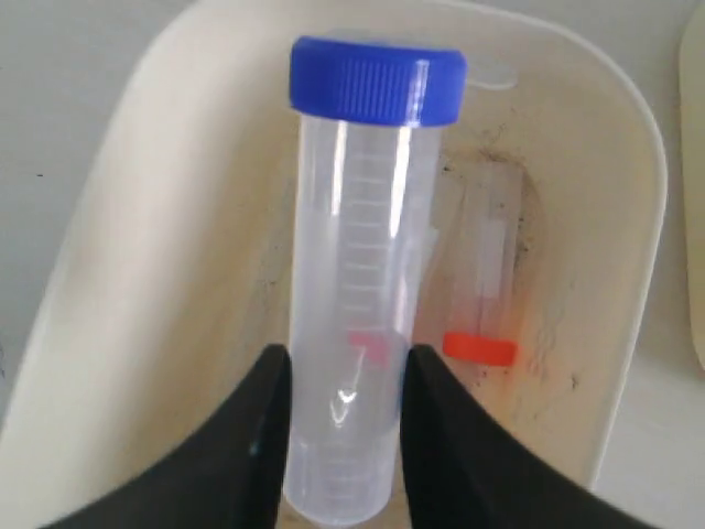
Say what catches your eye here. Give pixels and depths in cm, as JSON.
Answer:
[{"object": "blue-capped tube", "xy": [365, 244], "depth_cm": 10.8}]

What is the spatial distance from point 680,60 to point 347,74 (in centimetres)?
28.0

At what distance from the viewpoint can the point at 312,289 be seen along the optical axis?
0.114m

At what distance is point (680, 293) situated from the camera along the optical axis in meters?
0.285

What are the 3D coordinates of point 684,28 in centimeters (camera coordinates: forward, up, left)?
(29.7, 11.6, -18.1)

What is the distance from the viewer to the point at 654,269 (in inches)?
11.51

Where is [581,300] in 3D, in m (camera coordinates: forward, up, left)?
(0.203, -0.022, -0.086)

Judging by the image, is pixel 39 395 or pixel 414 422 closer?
pixel 414 422

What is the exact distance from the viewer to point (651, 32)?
11.82 inches

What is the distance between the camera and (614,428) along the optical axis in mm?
289

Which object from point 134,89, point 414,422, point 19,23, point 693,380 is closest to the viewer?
point 414,422

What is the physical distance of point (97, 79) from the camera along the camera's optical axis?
36.2 centimetres

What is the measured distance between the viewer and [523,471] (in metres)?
0.073

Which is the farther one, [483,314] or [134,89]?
[483,314]

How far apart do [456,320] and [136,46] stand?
0.884ft

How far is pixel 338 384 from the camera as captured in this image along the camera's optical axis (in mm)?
118

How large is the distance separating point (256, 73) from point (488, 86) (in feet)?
0.320

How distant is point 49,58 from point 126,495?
1.265ft
